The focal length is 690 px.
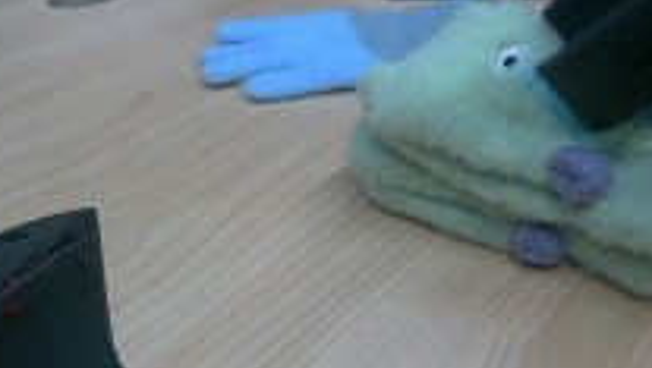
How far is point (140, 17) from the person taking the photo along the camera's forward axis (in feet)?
1.358

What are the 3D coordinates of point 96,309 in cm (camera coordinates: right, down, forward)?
(-2.9, 1.6, 8.8)

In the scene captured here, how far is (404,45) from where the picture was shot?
0.304 m

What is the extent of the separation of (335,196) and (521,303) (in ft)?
0.252

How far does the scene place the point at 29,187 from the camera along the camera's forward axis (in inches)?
10.19

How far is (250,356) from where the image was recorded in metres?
0.175

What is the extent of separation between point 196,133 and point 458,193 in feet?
0.410

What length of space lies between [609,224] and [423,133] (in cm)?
5.6

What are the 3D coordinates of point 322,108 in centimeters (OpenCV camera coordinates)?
(-0.1, -3.1, 29.0)

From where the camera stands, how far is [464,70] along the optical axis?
195mm

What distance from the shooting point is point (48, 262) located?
79 mm

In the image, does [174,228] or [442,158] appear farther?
[174,228]

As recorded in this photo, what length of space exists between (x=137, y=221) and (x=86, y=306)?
0.495 feet

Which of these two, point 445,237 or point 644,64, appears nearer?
point 644,64

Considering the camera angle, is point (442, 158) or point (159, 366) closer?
point (159, 366)

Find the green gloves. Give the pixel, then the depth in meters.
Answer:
[568,177], 0.173 meters

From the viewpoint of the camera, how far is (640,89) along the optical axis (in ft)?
0.530

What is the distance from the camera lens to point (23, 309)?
0.074m
